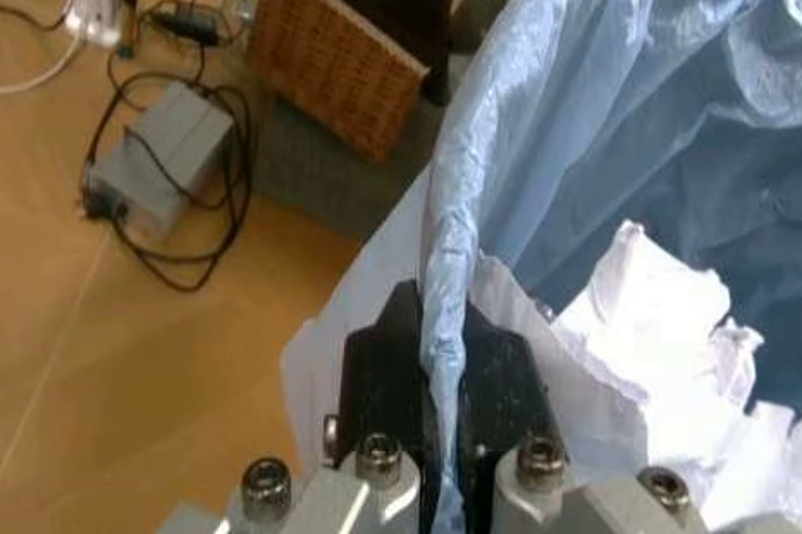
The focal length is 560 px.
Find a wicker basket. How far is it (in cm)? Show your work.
Position in the image: (326, 59)
Endpoints: (292, 100), (358, 14)
Size in the image = √((358 - 292)² + (100 - 14)²) = 108 px
Real size ≈ 17.2 cm
Distance from the camera = focal length · real size / size in the image = 560 · 17.2 / 108 = 89.2 cm
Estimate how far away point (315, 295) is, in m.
0.983
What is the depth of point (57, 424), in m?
0.718
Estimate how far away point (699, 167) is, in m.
0.171
